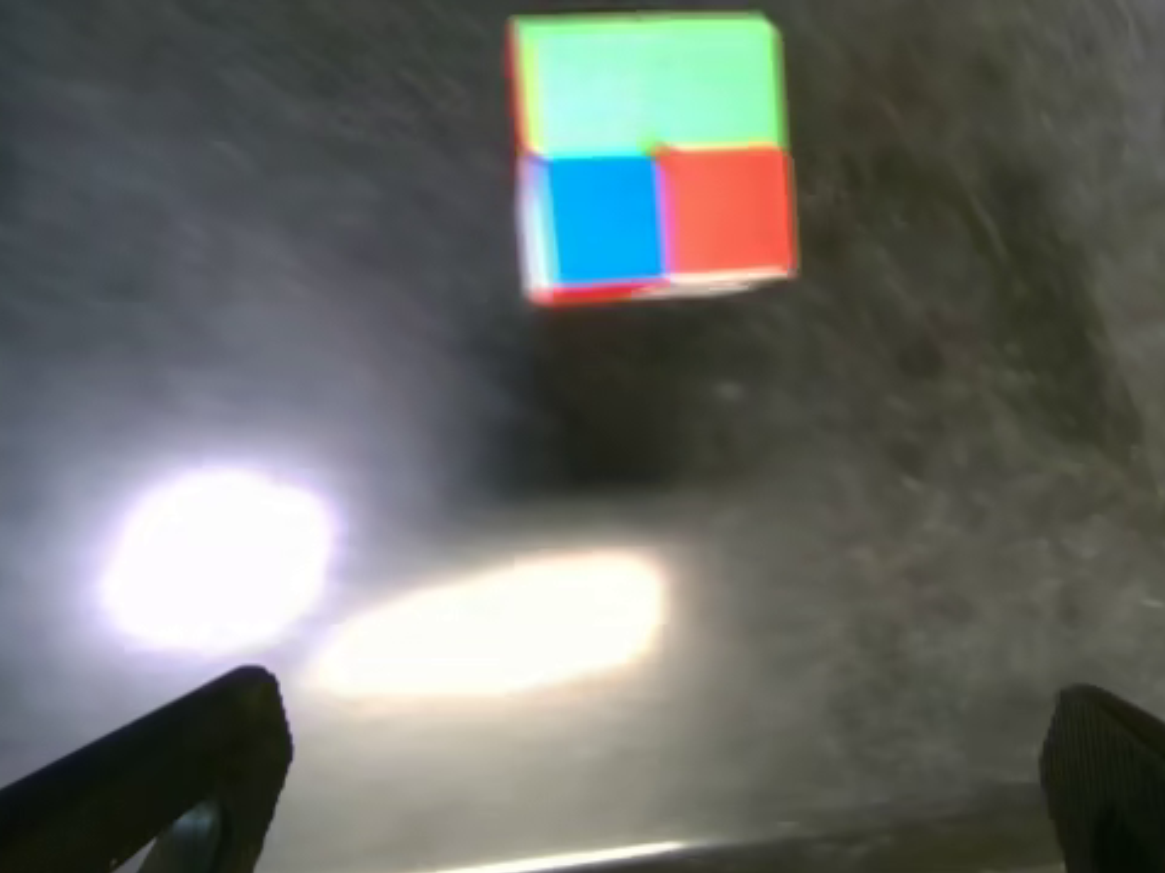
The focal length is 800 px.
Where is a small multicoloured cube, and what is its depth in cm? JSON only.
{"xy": [656, 203], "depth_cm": 15.5}
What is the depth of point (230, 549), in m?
0.192
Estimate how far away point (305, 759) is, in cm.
19.9
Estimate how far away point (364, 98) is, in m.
0.191
